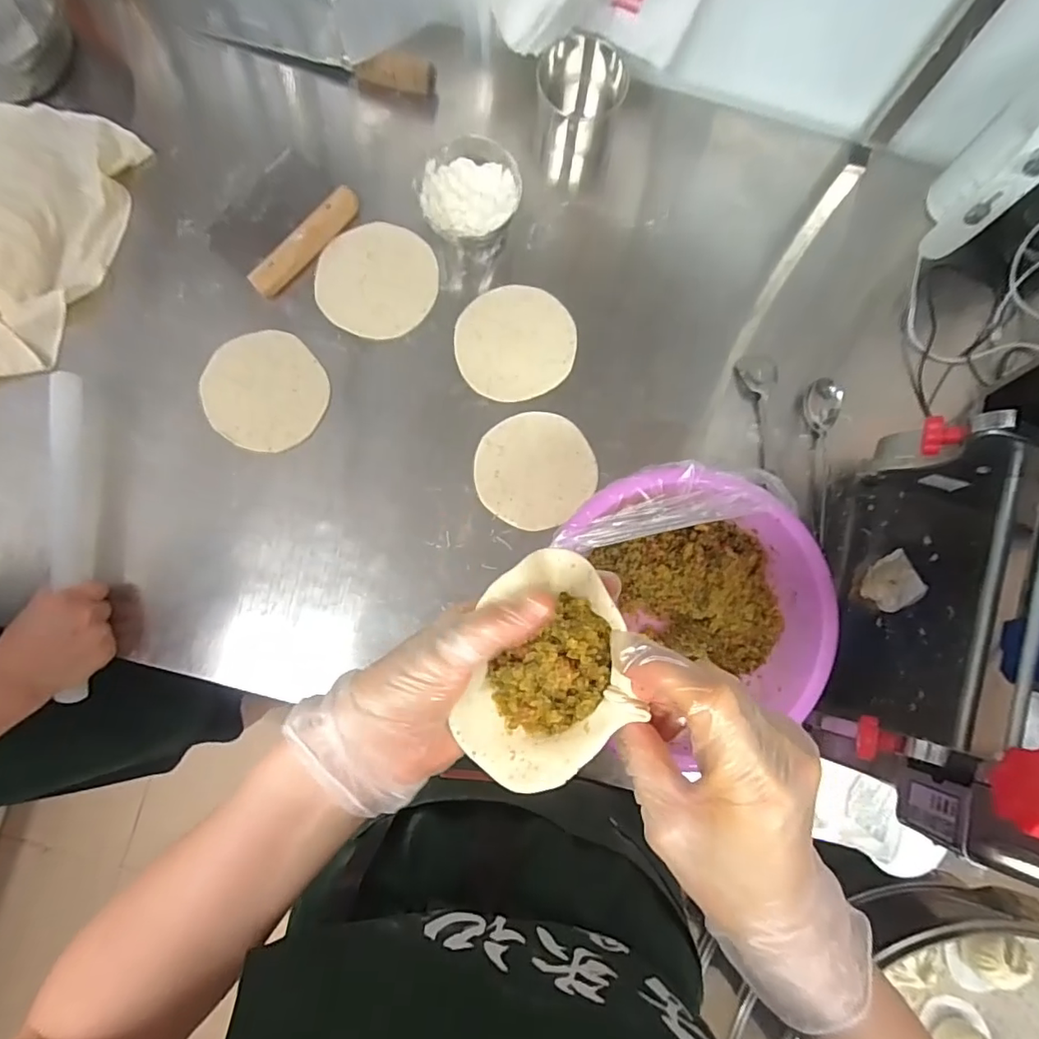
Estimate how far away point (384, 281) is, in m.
0.614
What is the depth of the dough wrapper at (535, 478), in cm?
61.3
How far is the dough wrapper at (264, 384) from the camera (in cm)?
60.4
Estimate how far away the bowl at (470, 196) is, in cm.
60.9
